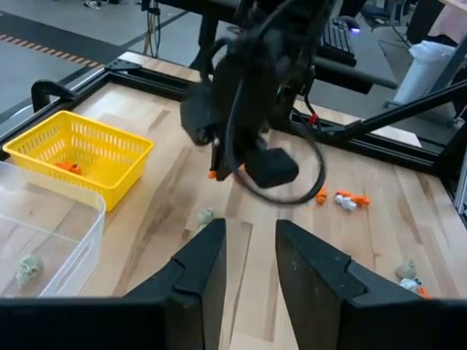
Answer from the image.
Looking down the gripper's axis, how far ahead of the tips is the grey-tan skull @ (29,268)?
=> That'd be 16.1 centimetres.
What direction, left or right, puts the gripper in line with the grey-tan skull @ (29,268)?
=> Pretty sure it's left.
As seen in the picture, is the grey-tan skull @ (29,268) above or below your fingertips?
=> In the picture, the grey-tan skull @ (29,268) is below the fingertips.
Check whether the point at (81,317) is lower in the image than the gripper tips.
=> Yes.
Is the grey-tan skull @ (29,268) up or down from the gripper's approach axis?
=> The gripper should go down.
